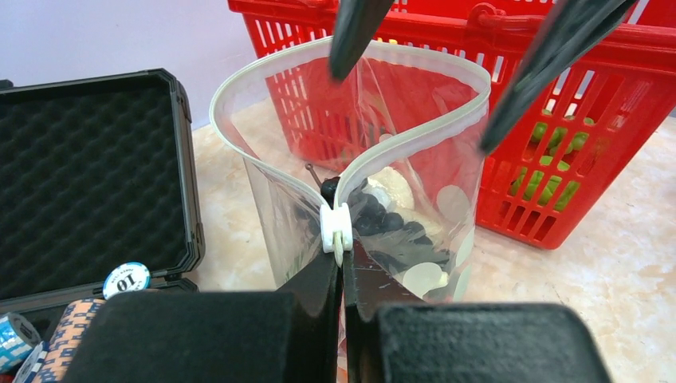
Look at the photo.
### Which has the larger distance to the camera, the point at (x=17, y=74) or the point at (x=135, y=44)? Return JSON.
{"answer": "point at (x=135, y=44)"}

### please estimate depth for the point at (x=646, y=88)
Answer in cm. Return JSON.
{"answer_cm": 22.5}

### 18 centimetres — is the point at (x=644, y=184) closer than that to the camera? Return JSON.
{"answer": false}

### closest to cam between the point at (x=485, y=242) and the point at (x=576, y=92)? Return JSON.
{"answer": "point at (x=576, y=92)"}

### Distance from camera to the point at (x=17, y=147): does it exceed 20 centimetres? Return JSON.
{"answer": true}

